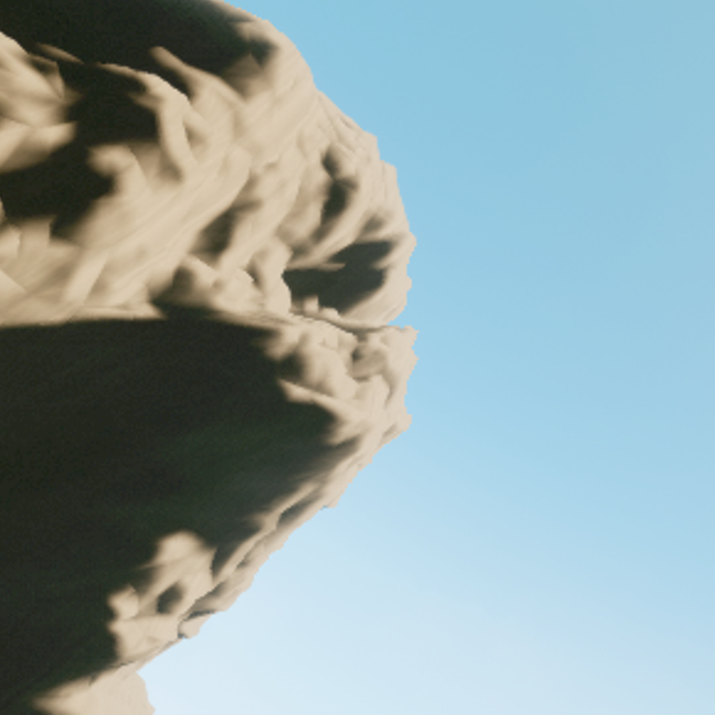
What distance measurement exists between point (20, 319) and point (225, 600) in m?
20.8

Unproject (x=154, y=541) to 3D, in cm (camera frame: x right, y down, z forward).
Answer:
(-825, 704, 3482)

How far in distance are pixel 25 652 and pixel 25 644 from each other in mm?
263

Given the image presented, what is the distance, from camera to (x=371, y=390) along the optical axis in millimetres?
36114

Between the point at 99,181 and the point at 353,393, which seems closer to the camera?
the point at 99,181

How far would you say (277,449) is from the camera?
34.6 meters

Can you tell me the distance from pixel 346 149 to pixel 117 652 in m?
23.1

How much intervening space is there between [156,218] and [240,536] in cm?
1765

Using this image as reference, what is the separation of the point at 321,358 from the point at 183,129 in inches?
450

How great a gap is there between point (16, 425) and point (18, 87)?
1299 cm

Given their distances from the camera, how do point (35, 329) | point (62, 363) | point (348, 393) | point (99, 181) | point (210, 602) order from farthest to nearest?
point (210, 602) → point (348, 393) → point (62, 363) → point (35, 329) → point (99, 181)

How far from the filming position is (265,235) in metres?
32.2

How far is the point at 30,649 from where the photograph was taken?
3481 centimetres

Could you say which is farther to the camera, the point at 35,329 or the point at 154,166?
the point at 35,329

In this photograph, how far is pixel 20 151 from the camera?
22.5m

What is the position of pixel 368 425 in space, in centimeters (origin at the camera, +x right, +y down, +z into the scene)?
(42, 267, 3586)

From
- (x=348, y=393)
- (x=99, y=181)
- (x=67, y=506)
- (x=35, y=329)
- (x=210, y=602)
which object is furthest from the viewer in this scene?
(x=210, y=602)

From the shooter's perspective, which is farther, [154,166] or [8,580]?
[8,580]

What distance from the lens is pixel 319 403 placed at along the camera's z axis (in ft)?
109

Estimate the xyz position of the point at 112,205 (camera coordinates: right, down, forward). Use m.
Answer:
(-7.53, -4.82, 24.50)

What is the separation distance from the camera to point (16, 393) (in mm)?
29110

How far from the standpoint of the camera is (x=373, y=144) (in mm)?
37023

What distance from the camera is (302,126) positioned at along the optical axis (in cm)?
3178
